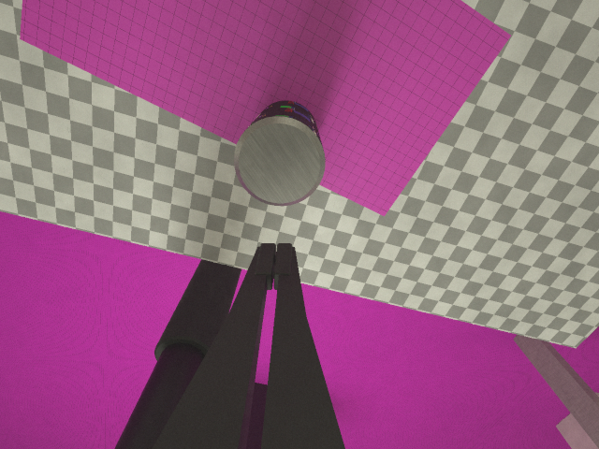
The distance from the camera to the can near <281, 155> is 21.2 cm.
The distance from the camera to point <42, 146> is 33.2 cm.
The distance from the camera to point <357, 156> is 33.5 cm.
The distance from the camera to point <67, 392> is 179.9 cm.
